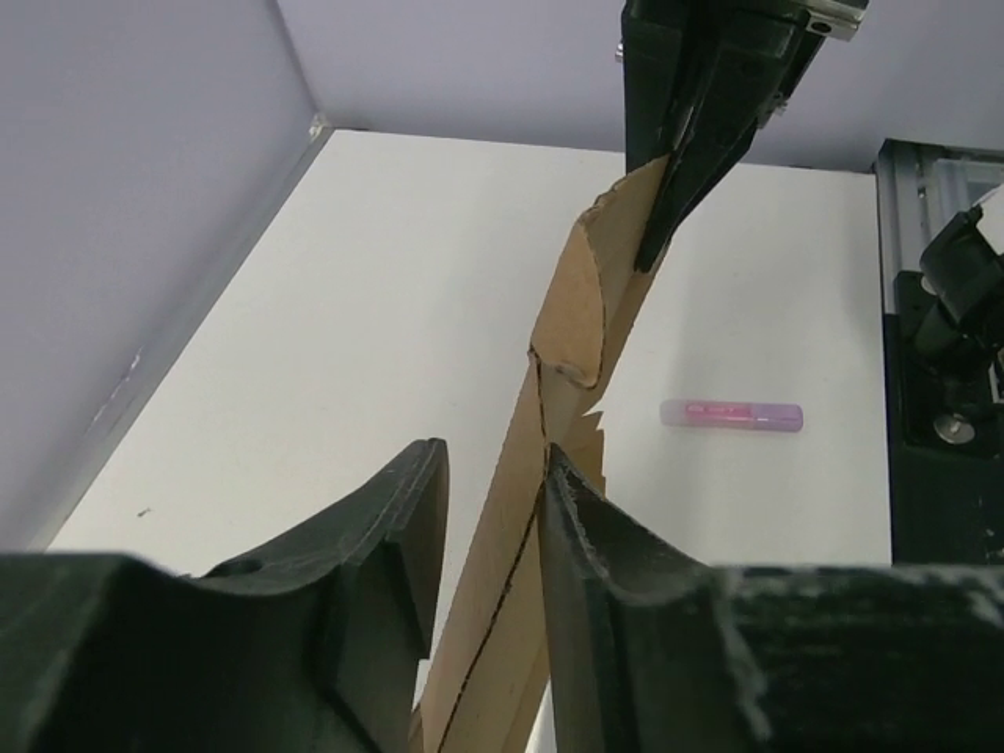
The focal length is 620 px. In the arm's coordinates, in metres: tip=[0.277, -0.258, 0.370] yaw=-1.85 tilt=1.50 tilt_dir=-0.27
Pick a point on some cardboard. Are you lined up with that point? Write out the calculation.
Cardboard: at (573, 353)
Where the gripper would land if lowered straight down: (561, 688)
Offset right in the image ≈ 0.021 m
Offset up in the image ≈ 0.012 m
Image right, in the arm's axes = (cos(yaw), sin(yaw)) = (cos(-1.85), sin(-1.85)) = (-0.276, -0.961)
Image up, in the arm's axes = (-sin(yaw), cos(yaw)) = (0.961, -0.276)
Move = offset right × image right + offset up × image up = 0.021 × (-0.276, -0.961) + 0.012 × (0.961, -0.276) = (0.006, -0.023) m
Goal = tip + move = (0.277, -0.258) + (0.006, -0.023) = (0.283, -0.281) m
Length of the move = √(0.006² + (-0.023)²) = 0.024 m
Lined up (within 0.02 m)? 0.024 ≥ 0.02, so no
